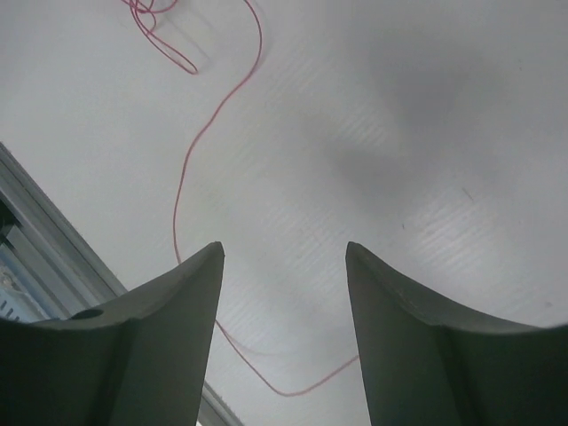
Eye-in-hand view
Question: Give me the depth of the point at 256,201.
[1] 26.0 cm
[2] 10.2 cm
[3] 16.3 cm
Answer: 1

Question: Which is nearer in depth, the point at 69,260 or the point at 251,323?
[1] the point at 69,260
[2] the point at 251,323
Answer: 2

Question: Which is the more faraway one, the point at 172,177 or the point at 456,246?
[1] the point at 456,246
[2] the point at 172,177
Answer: 2

